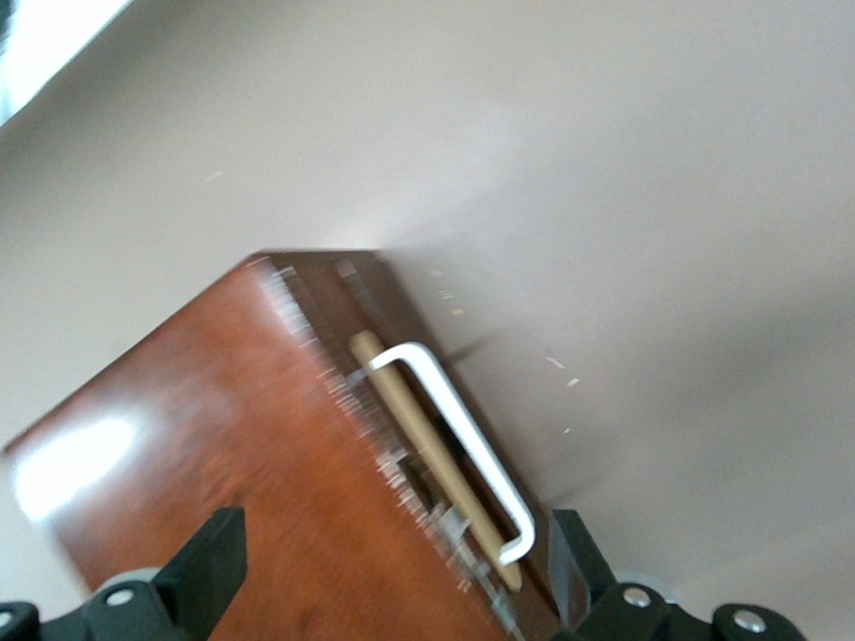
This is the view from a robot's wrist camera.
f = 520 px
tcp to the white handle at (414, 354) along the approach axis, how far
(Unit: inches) about 7 inches
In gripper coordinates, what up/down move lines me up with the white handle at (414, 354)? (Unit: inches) up: 1 inch
